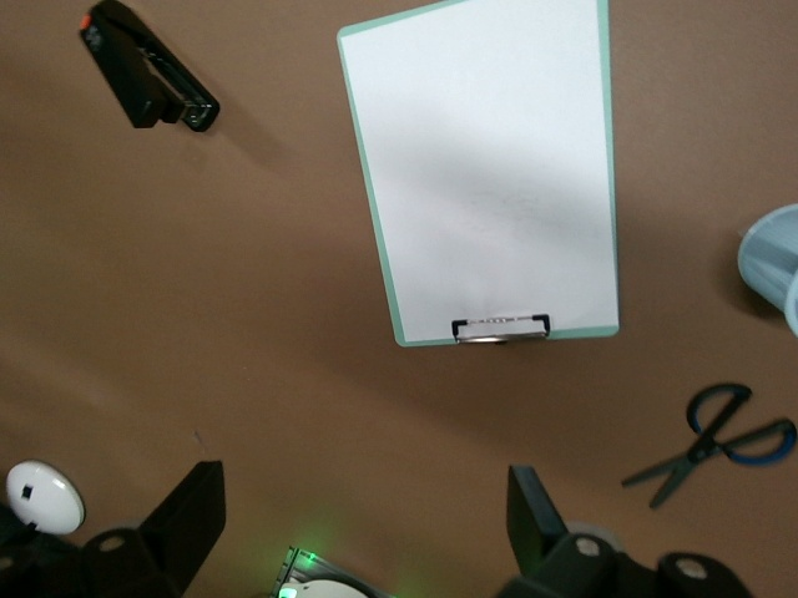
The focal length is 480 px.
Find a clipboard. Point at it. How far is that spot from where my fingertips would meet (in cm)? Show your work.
Where the fingertips would meet: at (370, 476), depth ≈ 16.4 cm
Clipboard: at (480, 100), depth ≈ 41.5 cm
Ahead = object depth - fingertip depth = 41.5 - 16.4 = 25.1 cm
Right of the fingertips ≈ 7.9 cm
Down from the fingertips ≈ -23.3 cm
Total distance = √(ahead² + right² + down²) = √(25.1² + 7.9² + (-23.3)²) = 35.1 cm
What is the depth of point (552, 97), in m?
0.400
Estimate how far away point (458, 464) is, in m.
0.556
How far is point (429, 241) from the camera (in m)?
0.470
